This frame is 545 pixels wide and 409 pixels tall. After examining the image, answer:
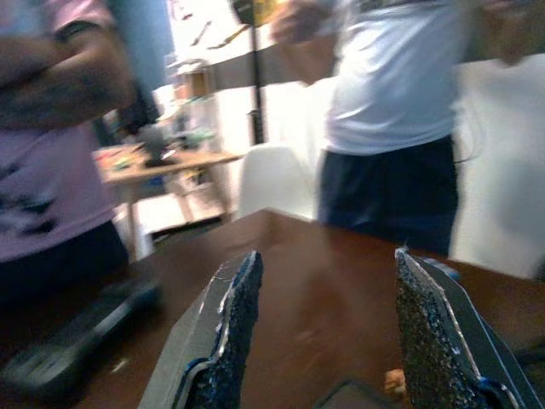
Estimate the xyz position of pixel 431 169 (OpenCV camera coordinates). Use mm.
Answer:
(364, -80, 819)

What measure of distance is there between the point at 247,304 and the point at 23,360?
424mm

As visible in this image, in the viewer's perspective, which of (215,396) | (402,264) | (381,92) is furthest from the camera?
(381,92)

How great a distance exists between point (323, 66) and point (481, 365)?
2.996 ft

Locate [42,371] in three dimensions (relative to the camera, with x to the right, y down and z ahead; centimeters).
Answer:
(-24.8, 17.7, 36.2)

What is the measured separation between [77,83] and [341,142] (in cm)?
56.6

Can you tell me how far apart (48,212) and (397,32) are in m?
0.73

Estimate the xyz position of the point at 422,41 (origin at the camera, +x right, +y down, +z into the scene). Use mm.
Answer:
(304, -338, 722)

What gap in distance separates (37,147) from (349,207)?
2.077 ft

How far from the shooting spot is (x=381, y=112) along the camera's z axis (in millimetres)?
782

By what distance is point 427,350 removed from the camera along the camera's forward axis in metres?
0.08

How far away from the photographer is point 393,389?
0.35 meters

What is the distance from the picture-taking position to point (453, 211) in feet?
2.83

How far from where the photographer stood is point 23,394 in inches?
14.12

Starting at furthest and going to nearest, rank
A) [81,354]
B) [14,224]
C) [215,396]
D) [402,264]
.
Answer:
[14,224] → [81,354] → [402,264] → [215,396]

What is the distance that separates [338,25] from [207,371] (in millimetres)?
920

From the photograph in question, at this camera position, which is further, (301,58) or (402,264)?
(301,58)

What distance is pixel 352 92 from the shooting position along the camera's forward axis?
811 millimetres

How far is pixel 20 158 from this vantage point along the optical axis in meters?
0.47

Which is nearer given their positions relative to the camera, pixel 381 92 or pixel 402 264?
pixel 402 264

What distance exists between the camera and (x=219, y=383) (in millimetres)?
67

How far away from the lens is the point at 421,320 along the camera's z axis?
3.28 inches

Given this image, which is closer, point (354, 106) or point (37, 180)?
point (37, 180)
